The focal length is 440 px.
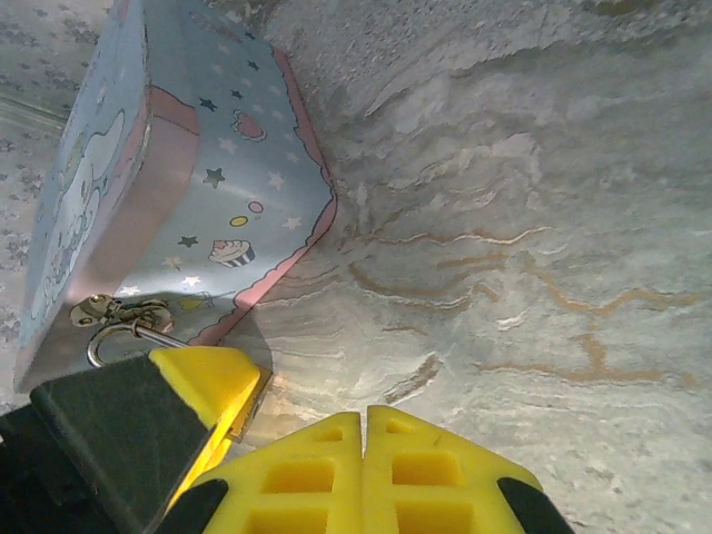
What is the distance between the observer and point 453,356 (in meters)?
0.123

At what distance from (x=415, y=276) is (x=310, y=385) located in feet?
0.203

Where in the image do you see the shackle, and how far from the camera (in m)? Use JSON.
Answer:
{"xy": [112, 339], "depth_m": 0.178}

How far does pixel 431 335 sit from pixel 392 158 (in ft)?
0.215

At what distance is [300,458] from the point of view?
71 mm

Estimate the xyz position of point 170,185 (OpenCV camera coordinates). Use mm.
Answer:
(-55, -24, 129)

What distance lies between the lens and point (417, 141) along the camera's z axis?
0.487ft

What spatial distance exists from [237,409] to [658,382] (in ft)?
0.424

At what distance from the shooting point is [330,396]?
0.156 m

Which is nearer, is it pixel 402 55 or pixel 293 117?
pixel 402 55

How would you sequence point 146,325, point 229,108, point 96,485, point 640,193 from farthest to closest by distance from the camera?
1. point 146,325
2. point 229,108
3. point 96,485
4. point 640,193

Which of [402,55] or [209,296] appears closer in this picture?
[402,55]

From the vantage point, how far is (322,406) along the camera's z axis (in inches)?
6.25

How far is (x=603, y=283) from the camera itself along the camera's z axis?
0.322ft

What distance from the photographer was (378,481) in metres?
0.063

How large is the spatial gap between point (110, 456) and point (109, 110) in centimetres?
12.1

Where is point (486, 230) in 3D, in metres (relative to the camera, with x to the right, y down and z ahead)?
(0.036, -0.010, 0.123)

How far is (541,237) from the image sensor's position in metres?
0.111
